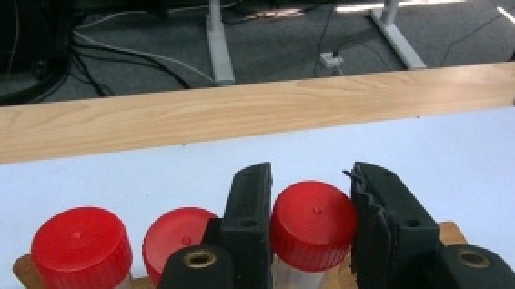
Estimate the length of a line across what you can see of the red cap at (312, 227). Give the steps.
Real size ≈ 2.1 cm
Endpoints: (302, 270), (323, 183)
Apparent size = sqrt((323 - 302)^2 + (270 - 183)^2) = 89 px
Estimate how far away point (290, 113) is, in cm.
36.4
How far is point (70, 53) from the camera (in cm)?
144.1
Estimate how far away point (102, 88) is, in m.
1.358
